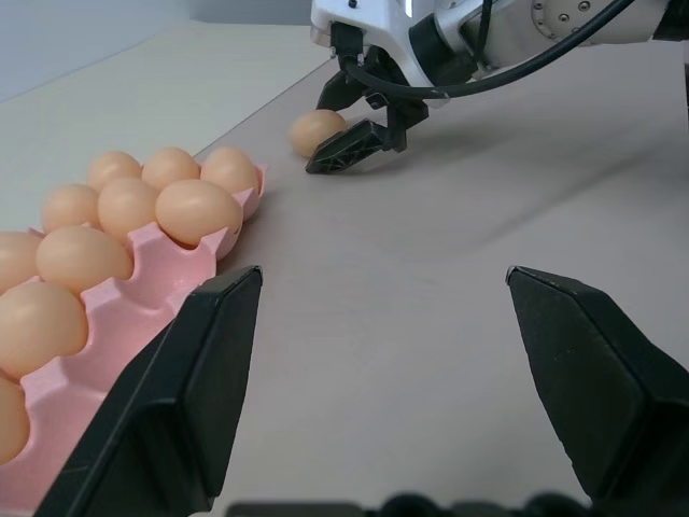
**Question:** Which is at less depth: the point at 1,495 or the point at 213,318?
**Answer:** The point at 213,318

**Question:** So how far is the point at 1,495 from the point at 78,299? No need to be exact.
**Answer:** 9 cm

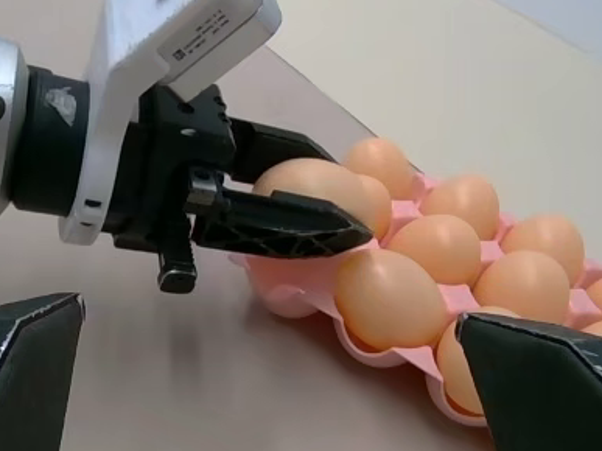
**Question:** Which is at less depth: the point at 495,34 or the point at 389,240?
**Answer:** The point at 389,240

**Question:** So how far is the point at 44,358 from the point at 389,240? No need to be exact.
**Answer:** 25 cm

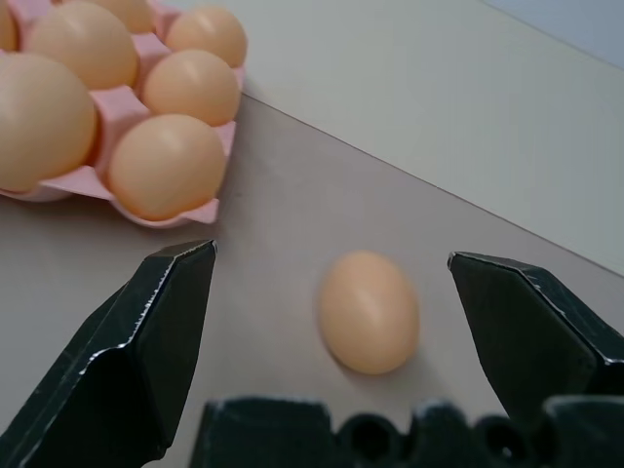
**Question:** Which is at less depth: the point at 84,70 or the point at 362,160?
**Answer:** The point at 84,70

**Question:** So how far is the point at 436,204 from the point at 84,70? No need to be exact.
**Answer:** 19 cm

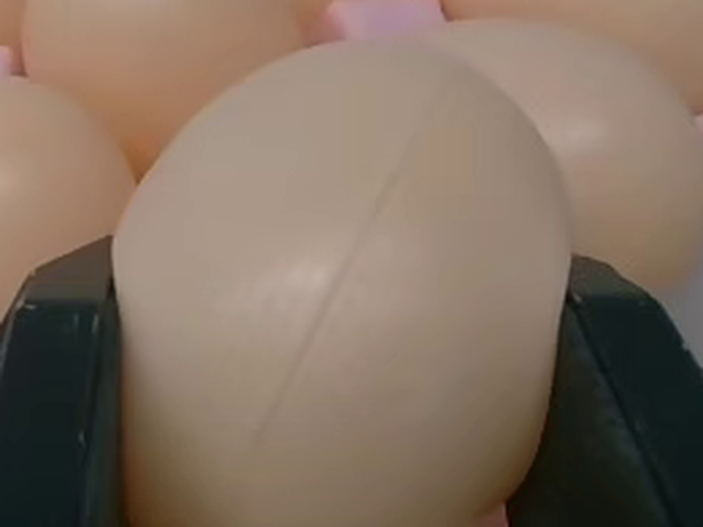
**Question:** So how far is the point at 93,285 from the point at 504,155? No need to be exact.
**Answer:** 3 cm

